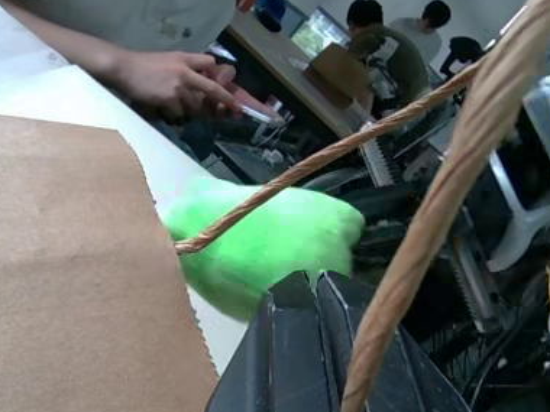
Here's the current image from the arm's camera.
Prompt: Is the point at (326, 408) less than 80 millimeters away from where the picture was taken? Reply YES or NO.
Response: YES

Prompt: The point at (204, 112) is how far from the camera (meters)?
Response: 0.793

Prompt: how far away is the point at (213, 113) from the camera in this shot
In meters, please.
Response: 0.801

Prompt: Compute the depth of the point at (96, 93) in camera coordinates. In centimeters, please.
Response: 60.7

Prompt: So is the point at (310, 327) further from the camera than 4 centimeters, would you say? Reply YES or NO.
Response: YES

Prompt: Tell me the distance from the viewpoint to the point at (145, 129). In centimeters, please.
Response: 62.6

